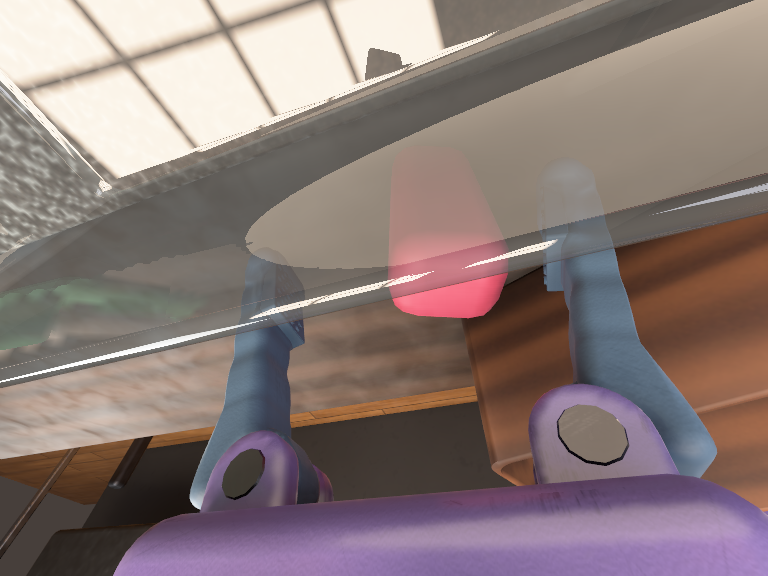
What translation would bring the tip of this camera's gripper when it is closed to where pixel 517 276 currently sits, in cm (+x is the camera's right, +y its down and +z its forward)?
(7.4, 1.4, 6.6)

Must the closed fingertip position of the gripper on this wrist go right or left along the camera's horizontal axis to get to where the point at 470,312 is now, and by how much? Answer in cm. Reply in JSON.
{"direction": "right", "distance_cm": 1.7}

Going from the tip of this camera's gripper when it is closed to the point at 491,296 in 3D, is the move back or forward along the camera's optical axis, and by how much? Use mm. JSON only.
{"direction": "back", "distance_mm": 41}

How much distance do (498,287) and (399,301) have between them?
0.029 meters

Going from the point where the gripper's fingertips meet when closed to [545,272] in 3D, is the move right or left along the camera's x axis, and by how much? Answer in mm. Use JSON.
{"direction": "right", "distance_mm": 41}

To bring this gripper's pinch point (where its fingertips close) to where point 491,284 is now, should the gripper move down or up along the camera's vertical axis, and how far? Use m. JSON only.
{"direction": "down", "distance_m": 0.020}

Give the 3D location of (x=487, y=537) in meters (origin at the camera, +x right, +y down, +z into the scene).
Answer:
(0.012, 0.028, 0.036)

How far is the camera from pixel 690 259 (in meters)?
0.138

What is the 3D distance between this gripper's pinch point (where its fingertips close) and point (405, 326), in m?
0.111

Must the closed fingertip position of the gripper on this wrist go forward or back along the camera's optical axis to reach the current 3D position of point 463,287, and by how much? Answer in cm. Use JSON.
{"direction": "back", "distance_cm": 4.5}

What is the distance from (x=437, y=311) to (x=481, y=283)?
16mm

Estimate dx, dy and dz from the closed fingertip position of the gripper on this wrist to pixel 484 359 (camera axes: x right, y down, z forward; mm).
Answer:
(47, 61, 45)

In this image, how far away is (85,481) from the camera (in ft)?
8.905

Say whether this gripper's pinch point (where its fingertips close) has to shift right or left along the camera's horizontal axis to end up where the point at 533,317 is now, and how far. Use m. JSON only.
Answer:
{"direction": "right", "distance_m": 0.071}

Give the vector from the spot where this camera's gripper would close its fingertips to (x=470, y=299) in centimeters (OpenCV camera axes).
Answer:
(1.6, 2.5, -4.2)

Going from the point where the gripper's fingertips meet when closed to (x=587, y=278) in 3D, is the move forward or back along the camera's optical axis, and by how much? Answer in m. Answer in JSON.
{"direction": "back", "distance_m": 0.057}

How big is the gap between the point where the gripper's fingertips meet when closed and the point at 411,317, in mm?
102

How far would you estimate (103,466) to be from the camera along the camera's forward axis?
2.477 m

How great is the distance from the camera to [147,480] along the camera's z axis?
2.031 metres
